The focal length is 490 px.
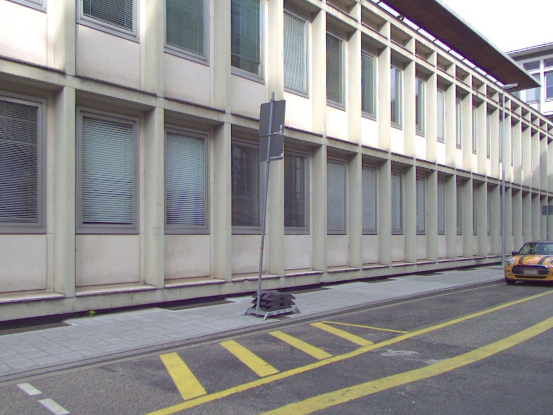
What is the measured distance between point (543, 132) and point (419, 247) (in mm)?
19973

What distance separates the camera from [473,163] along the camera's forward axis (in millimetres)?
23259

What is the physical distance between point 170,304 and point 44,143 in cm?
393

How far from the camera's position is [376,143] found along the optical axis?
17.1m

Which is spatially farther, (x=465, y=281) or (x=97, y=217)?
(x=465, y=281)

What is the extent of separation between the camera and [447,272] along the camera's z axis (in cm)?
1904

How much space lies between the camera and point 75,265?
8095 millimetres

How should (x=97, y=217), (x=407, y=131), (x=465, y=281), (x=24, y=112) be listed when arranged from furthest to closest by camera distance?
(x=407, y=131) → (x=465, y=281) → (x=97, y=217) → (x=24, y=112)

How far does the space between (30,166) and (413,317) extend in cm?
748

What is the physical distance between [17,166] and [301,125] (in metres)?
8.07

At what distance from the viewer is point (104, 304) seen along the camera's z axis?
844 centimetres

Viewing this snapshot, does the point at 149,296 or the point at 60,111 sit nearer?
the point at 60,111

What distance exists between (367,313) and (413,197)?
384 inches

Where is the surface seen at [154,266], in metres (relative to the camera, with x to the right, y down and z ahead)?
(-2.41, 1.12, 9.44)

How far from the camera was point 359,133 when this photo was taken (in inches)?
618

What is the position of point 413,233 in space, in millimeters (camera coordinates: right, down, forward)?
(4861, 918, 18622)

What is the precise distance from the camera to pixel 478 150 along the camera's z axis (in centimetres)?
2470

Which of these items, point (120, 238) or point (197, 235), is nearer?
point (120, 238)

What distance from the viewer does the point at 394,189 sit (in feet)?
59.4

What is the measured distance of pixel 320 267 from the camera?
1401 centimetres

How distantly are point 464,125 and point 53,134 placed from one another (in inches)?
771

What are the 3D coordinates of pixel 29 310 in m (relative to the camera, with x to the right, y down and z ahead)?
(-3.95, 1.59, 7.32)

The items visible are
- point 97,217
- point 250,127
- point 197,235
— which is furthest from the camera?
point 250,127
